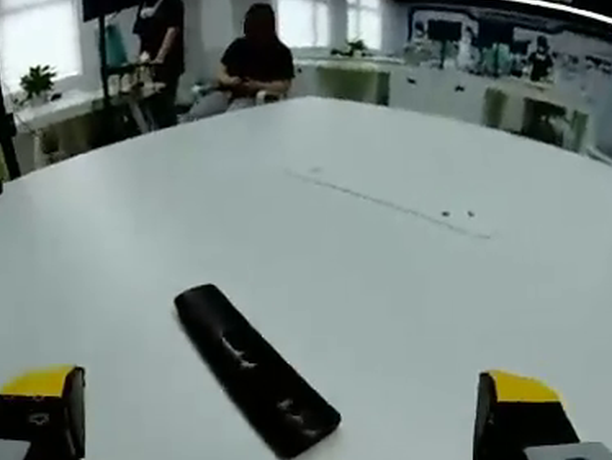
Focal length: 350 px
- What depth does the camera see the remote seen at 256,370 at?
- 19.4 centimeters
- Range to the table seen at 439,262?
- 31.1 centimeters
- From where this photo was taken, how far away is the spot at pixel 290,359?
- 21.9 centimeters
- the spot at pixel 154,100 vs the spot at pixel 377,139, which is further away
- the spot at pixel 154,100
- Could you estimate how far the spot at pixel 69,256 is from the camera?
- 30.8 centimeters
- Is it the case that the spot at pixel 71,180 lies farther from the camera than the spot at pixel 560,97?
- no
